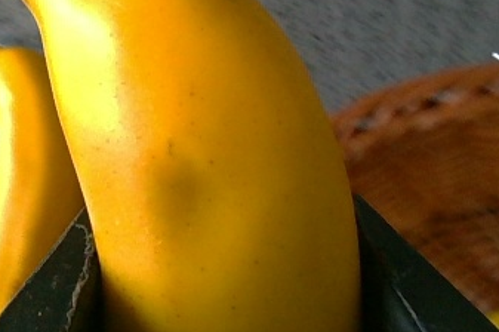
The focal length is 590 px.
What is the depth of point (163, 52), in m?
0.075
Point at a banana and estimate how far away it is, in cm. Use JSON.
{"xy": [205, 150], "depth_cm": 7.2}
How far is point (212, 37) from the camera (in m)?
0.076
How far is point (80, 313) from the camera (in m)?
0.072
